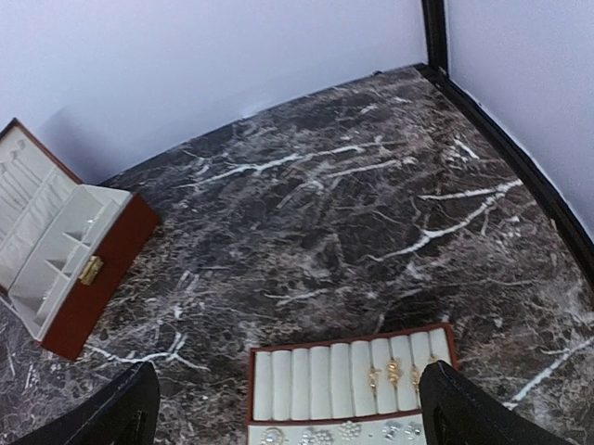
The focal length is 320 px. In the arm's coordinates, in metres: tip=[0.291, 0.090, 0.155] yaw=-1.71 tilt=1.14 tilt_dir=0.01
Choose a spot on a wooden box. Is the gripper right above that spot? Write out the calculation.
Wooden box: at (69, 289)
Going straight down, the gripper lands at: (346, 410)
Error right in the picture: about -0.302 m
Error up in the picture: about 0.110 m
Picture right, in the arm's axes = (cos(yaw), sin(yaw)) = (cos(-1.71), sin(-1.71)) = (-0.139, -0.990)
Picture up, in the arm's axes = (-sin(yaw), cos(yaw)) = (0.990, -0.139)
Move = error right * picture right + error up * picture up = -0.302 * (-0.139, -0.990) + 0.110 * (0.990, -0.139) = (0.151, 0.284) m
Target = tip + move = (0.291, 0.090) + (0.151, 0.284) = (0.442, 0.374) m
Distance to move = sqrt(0.151^2 + 0.284^2) = 0.322 m
Lined up (within 0.02 m)? 0.322 >= 0.02, so no
